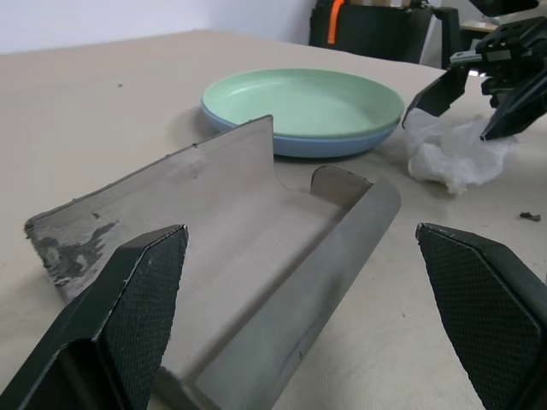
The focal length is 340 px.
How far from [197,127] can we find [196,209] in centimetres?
17.1

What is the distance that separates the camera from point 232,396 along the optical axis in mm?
103

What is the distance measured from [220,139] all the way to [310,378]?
0.427 ft

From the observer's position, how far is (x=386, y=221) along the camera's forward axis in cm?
19.2

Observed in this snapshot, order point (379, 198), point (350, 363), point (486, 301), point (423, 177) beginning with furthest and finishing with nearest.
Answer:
point (423, 177) > point (379, 198) > point (350, 363) > point (486, 301)

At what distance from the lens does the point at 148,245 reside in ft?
0.259

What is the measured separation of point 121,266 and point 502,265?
0.259 feet

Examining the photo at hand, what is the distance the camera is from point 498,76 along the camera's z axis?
10.26 inches

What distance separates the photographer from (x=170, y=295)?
0.288 feet

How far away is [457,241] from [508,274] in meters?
0.016

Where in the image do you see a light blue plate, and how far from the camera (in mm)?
(291, 146), 270 mm

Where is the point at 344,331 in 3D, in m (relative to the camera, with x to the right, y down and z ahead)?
(0.032, 0.056, 0.153)

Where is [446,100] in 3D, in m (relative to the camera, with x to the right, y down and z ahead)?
(0.147, -0.092, 0.285)

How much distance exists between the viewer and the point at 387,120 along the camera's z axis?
12.31 inches

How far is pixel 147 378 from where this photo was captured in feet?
0.233

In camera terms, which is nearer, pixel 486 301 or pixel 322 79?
pixel 486 301

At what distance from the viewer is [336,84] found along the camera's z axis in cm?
40.1

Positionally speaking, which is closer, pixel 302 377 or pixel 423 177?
pixel 302 377
